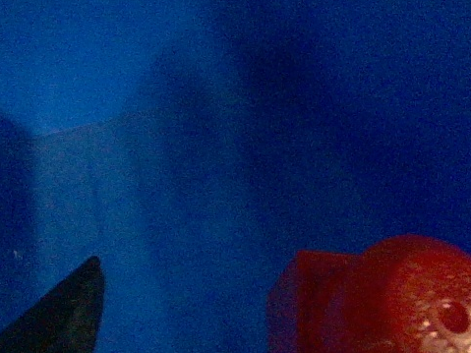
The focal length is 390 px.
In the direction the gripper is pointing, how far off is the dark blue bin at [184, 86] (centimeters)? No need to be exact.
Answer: 27 centimeters more.
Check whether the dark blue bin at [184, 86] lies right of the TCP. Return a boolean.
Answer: False
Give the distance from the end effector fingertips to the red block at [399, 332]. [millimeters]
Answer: It's 41 millimeters.
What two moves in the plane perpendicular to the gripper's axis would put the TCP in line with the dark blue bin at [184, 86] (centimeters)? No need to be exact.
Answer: Shift 4 centimeters to the left and 3 centimeters down.
